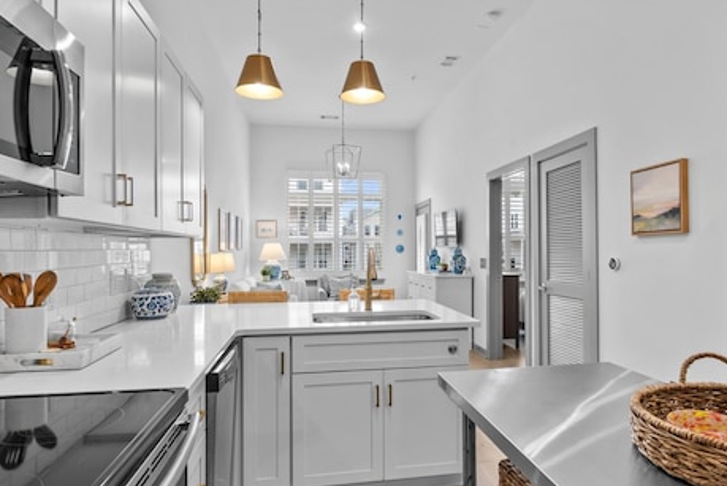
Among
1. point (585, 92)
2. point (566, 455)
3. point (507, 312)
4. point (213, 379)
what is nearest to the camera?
point (566, 455)

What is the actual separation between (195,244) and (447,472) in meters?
2.80

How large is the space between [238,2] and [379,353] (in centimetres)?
369

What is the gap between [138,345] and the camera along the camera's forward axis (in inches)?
81.2

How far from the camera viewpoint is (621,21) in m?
3.24

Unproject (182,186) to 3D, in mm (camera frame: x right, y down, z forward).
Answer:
(-966, -305, 2803)

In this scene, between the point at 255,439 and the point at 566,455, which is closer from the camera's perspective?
the point at 566,455

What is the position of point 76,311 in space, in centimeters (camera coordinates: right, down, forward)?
(-122, 29, 223)

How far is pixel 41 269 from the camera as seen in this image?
197cm

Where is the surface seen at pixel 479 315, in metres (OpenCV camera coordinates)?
(1.43, 0.90, 6.14)

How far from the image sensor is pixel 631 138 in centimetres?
314

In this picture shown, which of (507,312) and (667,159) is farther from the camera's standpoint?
(507,312)

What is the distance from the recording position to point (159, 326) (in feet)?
8.47

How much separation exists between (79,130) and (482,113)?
513 cm

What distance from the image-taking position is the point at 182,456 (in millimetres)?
1321

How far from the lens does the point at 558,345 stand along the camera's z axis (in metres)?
4.12

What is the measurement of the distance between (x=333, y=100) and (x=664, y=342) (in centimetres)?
603

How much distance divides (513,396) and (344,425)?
1.53 meters

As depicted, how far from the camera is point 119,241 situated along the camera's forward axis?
2790 millimetres

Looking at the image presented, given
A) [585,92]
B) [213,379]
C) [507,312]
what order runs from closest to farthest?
[213,379]
[585,92]
[507,312]

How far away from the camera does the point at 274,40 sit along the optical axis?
5533mm

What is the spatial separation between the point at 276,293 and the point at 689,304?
3125mm

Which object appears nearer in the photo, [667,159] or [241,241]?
[667,159]
